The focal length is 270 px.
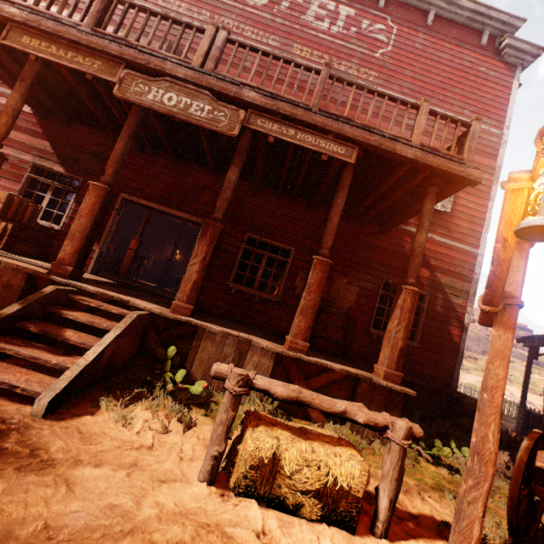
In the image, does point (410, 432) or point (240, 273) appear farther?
point (240, 273)

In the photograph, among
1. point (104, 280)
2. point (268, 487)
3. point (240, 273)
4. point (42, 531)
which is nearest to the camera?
point (42, 531)

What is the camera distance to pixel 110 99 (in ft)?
18.9

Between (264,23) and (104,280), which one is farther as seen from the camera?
(264,23)

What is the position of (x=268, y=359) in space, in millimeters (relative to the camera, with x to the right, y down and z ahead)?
(-60, 1385, 4281)

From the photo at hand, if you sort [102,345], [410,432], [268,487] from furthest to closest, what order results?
[102,345] → [410,432] → [268,487]

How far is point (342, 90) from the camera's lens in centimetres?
480

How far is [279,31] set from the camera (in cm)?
843

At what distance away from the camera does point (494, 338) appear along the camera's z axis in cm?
256

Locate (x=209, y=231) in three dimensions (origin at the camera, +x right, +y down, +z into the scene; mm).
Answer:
(-1061, -685, 4617)

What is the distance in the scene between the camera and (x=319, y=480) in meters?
2.20

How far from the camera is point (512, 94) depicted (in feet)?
28.7

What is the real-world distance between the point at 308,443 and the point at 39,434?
2.20m

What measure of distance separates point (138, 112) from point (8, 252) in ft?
13.4

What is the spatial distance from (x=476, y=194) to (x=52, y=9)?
13628 millimetres

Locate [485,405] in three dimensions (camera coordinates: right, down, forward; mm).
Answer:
(1922, 1196, 2445)

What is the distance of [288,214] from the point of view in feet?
25.2

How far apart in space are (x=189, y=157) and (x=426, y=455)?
326 inches

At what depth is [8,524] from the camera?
1.43 m

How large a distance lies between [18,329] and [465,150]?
287 inches

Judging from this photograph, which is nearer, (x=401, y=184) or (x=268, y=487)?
(x=268, y=487)

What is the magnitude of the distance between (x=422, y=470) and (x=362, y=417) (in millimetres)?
2500

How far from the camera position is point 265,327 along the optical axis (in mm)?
7219
